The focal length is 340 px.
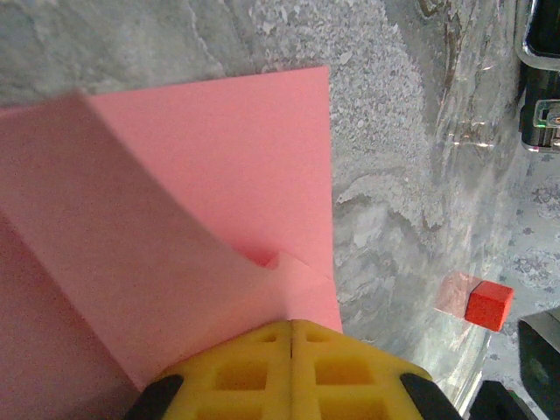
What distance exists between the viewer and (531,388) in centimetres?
14.2

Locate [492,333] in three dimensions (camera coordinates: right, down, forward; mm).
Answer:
(356, 211, 581)

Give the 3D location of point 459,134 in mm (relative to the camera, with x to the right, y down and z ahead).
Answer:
(95, -41, 185)

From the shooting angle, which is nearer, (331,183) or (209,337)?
(209,337)

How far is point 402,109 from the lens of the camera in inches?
4.89

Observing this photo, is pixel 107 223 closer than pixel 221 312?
Yes

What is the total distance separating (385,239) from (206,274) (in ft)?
0.297

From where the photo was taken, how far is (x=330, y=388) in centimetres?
5.9

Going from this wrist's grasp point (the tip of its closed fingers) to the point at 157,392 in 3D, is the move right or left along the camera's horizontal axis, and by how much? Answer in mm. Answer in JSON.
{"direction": "left", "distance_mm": 23}

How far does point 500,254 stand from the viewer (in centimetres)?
43.6

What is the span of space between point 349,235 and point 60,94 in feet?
0.294

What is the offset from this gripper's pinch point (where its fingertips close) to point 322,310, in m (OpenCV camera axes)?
(0.011, -0.003, 0.016)

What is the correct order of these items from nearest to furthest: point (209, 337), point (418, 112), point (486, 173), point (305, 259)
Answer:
point (209, 337) → point (305, 259) → point (418, 112) → point (486, 173)

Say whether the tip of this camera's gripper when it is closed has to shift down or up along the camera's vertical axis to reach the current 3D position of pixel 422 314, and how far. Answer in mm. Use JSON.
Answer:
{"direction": "down", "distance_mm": 29}

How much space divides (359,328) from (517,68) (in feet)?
0.818

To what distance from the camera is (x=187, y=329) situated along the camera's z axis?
0.067 meters

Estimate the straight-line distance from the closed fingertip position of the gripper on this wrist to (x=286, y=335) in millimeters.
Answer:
15

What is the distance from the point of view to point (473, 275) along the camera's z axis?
32.2 cm

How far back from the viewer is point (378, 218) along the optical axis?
12.9 cm

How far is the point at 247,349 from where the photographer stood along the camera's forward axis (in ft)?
0.239

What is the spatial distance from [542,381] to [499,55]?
0.183 meters

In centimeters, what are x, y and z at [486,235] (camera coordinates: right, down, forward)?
(19.5, 2.4, 32.7)

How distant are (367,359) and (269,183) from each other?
0.042 meters

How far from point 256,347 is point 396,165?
0.088 meters

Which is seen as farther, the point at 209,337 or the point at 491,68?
the point at 491,68

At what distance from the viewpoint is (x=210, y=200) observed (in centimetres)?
6.5

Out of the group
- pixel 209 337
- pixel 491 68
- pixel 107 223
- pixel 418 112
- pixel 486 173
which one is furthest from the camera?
pixel 486 173
